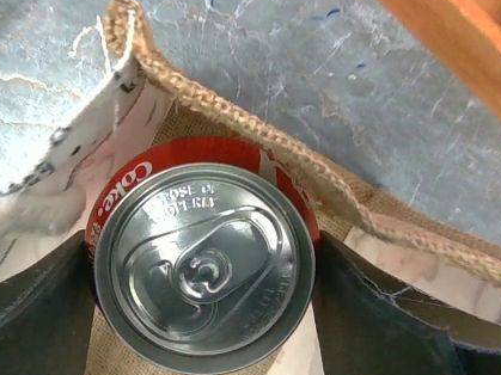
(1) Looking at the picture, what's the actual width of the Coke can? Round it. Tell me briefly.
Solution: roughly 6 cm
